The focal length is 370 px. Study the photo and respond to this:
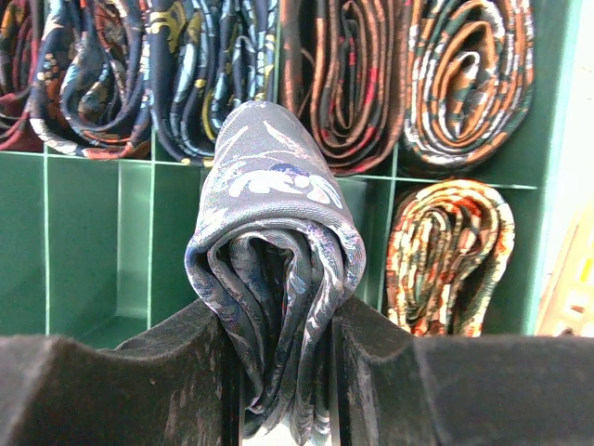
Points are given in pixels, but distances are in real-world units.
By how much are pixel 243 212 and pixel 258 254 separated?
16mm

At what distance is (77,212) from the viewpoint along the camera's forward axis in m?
0.211

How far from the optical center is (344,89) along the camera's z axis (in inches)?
7.67

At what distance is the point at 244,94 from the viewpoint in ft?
0.605

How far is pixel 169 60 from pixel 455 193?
0.149 meters

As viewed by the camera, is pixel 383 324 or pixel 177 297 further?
pixel 177 297

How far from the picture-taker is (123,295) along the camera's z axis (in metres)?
0.259

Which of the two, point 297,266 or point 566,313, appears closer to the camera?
point 297,266

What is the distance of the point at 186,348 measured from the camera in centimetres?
6.5

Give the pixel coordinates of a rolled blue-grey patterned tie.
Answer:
[274,242]

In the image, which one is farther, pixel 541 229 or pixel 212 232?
pixel 541 229

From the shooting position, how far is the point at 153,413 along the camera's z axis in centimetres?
5.1

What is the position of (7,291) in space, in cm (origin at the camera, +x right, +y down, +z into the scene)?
(-18.8, 4.2, 23.1)

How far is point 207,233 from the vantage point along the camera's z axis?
0.078 metres

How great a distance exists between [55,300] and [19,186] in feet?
0.279

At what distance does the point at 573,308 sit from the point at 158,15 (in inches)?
10.73

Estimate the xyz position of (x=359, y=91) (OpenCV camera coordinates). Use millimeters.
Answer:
(31, -70, 189)

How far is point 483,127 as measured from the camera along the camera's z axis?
0.172m
